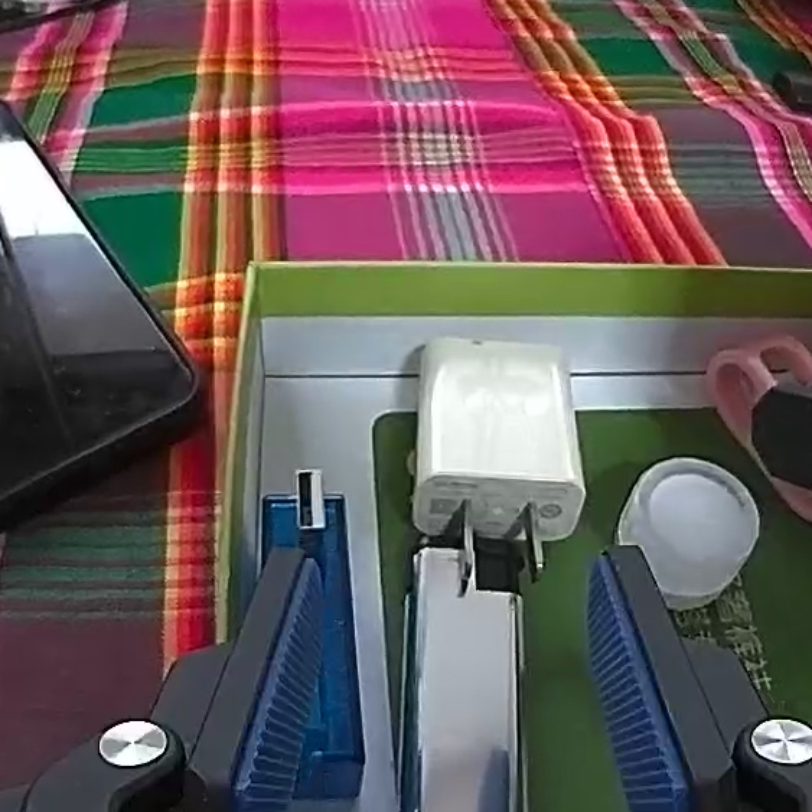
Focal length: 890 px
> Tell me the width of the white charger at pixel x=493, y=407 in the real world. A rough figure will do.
Something like 3 centimeters.
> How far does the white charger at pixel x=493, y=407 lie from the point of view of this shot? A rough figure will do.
Estimated at 18 centimeters.
